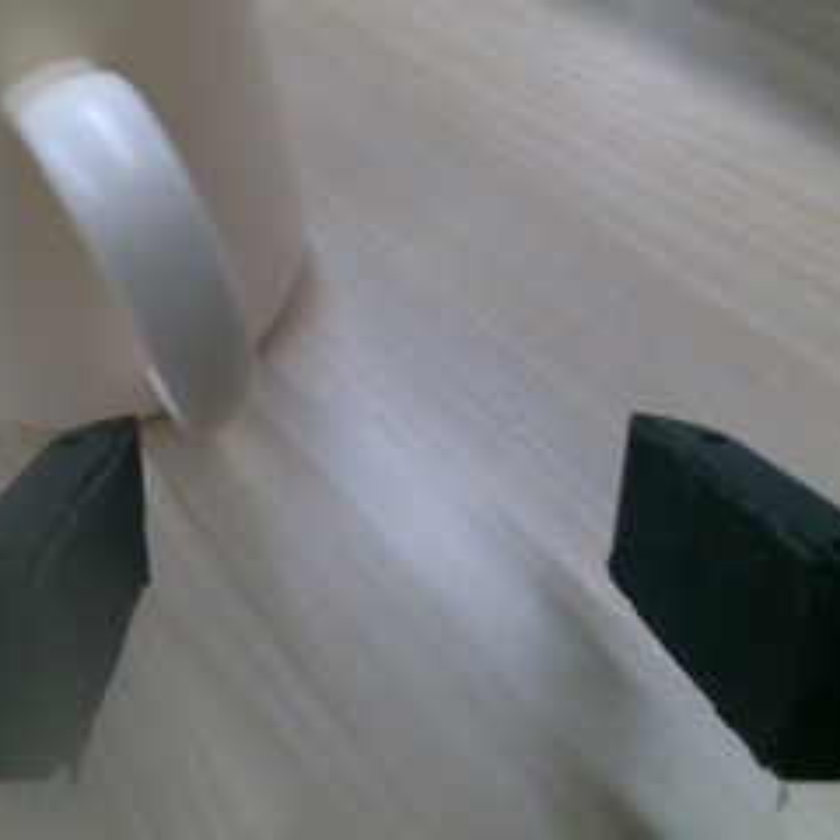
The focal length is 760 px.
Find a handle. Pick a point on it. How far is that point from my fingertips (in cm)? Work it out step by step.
Where the fingertips would meet: pixel (373, 463), depth ~ 11.2 cm
Handle: pixel (131, 225), depth ~ 8.3 cm
Forward = object depth - fingertip depth = 8.3 - 11.2 = -2.9 cm
Right of the fingertips ~ -2.9 cm
Down from the fingertips ~ -2.8 cm
Distance = sqrt(forward**2 + right**2 + down**2) = sqrt((-2.9)**2 + (-2.9)**2 + (-2.8)**2) = 5.0 cm
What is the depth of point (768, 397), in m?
0.14
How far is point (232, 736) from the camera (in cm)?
12.2
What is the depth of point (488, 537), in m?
0.13
